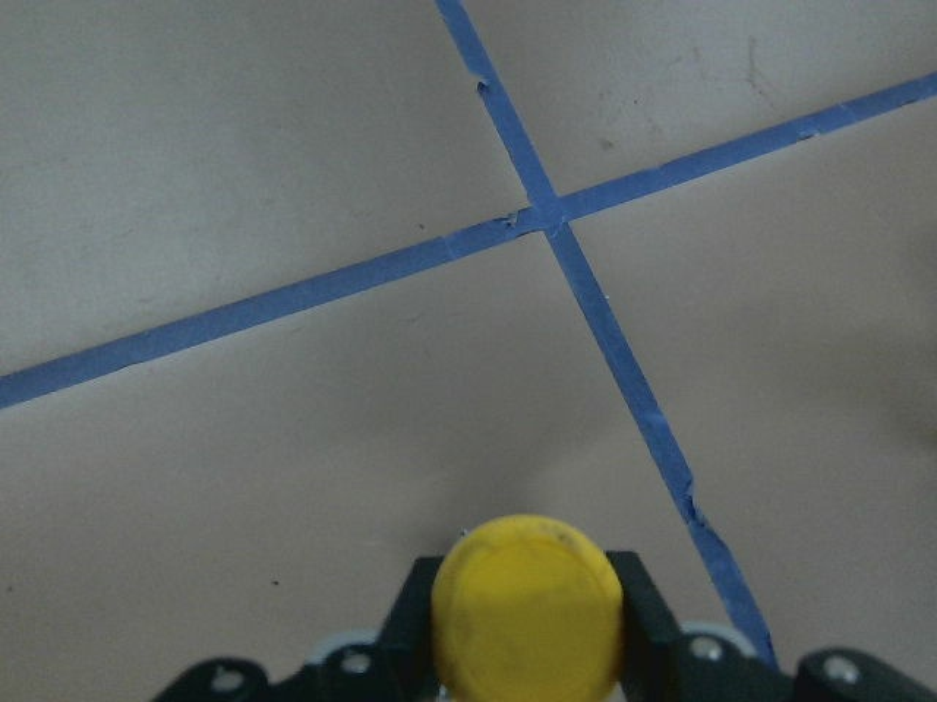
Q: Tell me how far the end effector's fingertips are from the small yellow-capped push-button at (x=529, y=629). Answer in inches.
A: 1.3 inches in a straight line.
